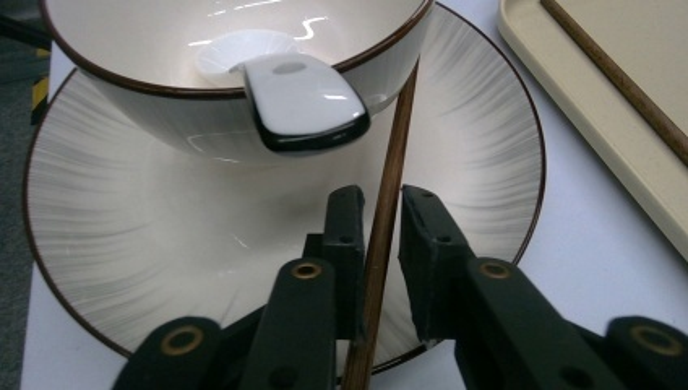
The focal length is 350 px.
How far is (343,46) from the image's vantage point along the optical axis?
6.04 inches

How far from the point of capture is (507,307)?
0.192 feet

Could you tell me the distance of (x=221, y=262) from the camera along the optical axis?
12.8 cm

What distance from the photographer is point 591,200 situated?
14.7 cm

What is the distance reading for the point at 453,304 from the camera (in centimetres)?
7.4

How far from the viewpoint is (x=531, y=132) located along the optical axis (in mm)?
128

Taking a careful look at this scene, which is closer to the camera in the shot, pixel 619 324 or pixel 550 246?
pixel 619 324

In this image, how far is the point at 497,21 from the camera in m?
0.188

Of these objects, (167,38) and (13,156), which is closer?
(167,38)

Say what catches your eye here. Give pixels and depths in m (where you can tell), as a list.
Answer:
- white spoon (301, 101): 0.056 m
- plate (122, 244): 0.125 m
- chopstick (390, 174)

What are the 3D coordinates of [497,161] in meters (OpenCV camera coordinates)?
(0.059, -0.013, 0.136)

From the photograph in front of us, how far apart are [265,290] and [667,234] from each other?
0.154 meters

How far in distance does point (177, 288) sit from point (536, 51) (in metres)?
0.204

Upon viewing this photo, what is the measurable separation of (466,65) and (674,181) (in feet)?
0.329

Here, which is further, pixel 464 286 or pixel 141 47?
pixel 141 47

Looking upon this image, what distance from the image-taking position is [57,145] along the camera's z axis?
4.98 inches

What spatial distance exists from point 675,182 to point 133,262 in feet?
0.715

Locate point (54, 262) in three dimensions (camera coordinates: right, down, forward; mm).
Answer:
(-87, 20, 105)
